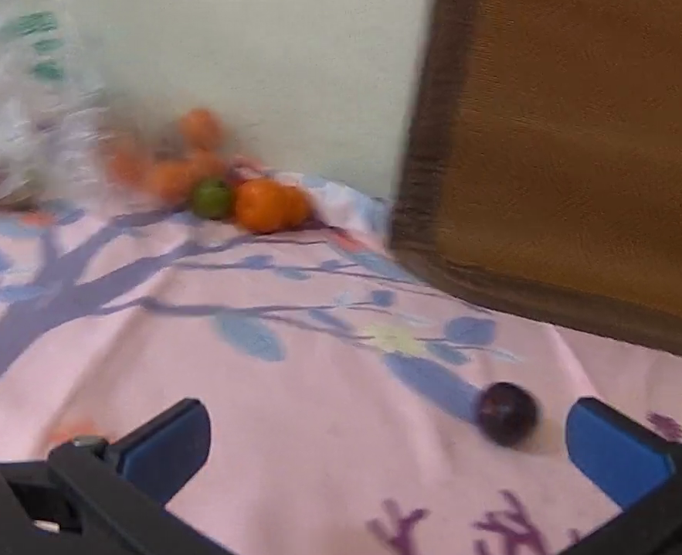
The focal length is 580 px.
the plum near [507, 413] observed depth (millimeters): 228
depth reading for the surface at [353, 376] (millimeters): 257
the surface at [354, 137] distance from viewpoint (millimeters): 446
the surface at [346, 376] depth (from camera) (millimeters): 256
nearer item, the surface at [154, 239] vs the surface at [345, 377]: surface at [345, 377]
